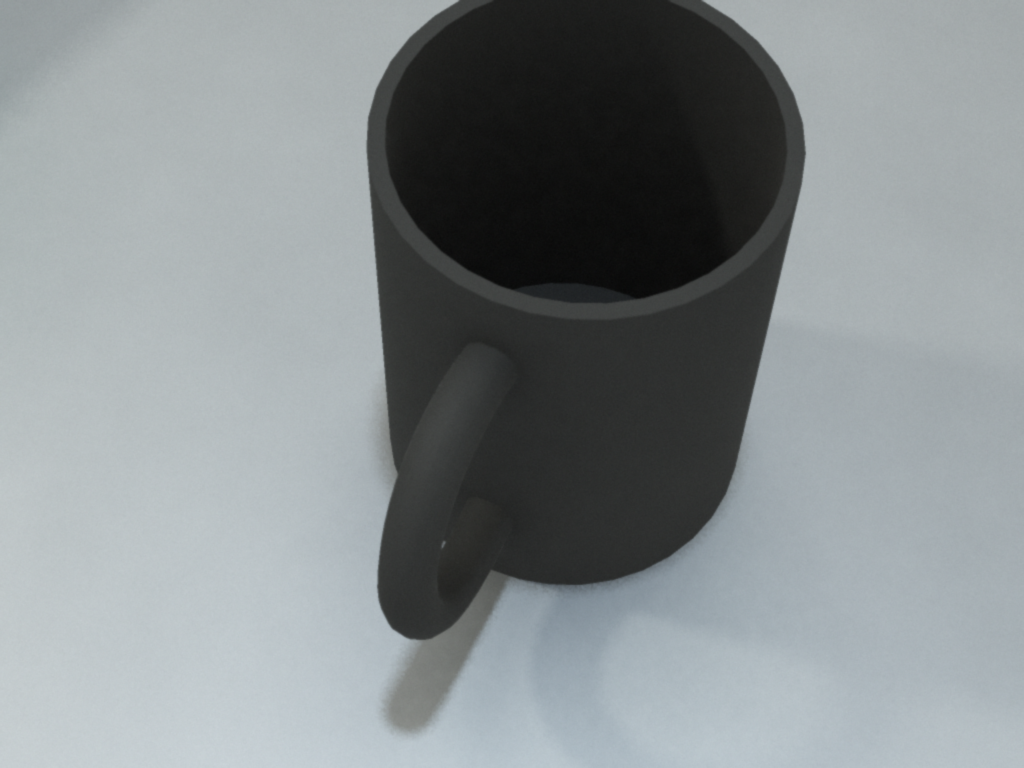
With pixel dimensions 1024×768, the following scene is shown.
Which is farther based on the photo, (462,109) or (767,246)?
(462,109)

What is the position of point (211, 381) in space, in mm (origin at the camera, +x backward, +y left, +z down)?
(-403, 62, -1)

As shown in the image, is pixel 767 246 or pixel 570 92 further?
pixel 570 92

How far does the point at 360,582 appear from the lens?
38.0 centimetres

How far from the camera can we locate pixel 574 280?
411mm

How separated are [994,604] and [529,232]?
11.8 cm

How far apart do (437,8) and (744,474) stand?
0.140 metres

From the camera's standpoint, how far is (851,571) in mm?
383

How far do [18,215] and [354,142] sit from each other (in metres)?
0.075

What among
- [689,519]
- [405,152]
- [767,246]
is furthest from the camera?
[689,519]

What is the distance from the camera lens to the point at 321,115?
1.442 feet

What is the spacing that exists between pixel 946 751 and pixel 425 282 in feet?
0.456

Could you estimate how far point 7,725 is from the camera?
14.32 inches

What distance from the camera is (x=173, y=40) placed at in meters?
0.450

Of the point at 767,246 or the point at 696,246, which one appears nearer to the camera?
the point at 767,246

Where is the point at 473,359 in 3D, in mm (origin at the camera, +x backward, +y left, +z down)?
(-309, 6, -4)

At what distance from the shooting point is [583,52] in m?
0.348

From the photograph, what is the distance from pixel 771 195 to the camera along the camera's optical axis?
0.333m

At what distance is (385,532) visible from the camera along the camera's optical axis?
1.012ft

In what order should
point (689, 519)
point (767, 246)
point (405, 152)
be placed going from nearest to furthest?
point (767, 246) < point (405, 152) < point (689, 519)

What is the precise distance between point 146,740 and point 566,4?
15.6 cm

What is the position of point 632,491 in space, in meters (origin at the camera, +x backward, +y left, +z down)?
(-0.350, -0.022, 0.019)

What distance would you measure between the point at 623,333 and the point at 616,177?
0.083 m
